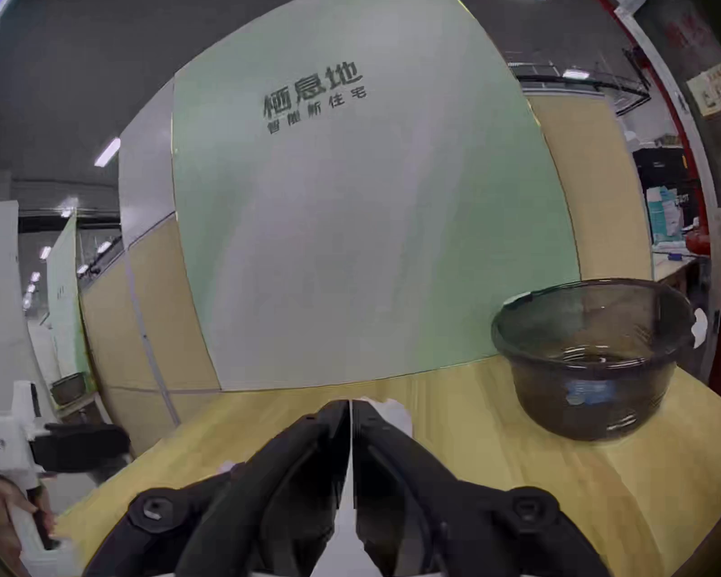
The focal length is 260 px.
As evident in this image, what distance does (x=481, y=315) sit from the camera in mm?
574

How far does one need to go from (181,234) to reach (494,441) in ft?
3.27

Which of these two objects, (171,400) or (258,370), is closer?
(258,370)

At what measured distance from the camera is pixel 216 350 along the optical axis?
0.74m

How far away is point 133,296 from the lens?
2.720 feet

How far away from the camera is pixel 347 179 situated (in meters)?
0.60

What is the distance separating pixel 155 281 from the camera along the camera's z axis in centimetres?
77.8

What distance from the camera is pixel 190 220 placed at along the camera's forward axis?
706mm

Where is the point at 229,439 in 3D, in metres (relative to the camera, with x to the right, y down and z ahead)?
(-0.297, 0.348, 0.472)

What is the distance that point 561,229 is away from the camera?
0.50 m

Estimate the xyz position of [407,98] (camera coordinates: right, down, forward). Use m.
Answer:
(0.126, -0.486, 0.541)

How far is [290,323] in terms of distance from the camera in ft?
2.21

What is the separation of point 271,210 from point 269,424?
0.55m

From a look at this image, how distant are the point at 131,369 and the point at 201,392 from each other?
1.891 feet

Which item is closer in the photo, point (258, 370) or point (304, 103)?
point (304, 103)

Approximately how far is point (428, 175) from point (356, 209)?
19.3 cm

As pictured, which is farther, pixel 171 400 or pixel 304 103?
pixel 171 400

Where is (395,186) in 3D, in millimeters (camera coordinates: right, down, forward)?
(84, -243, 579)

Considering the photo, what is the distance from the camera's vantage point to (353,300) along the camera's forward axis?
632 mm

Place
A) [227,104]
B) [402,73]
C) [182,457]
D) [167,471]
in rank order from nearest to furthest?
1. [167,471]
2. [182,457]
3. [402,73]
4. [227,104]

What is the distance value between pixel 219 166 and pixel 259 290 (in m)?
0.42

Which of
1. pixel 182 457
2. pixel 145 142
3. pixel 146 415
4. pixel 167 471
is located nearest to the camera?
pixel 167 471

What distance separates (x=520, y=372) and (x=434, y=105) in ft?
2.04
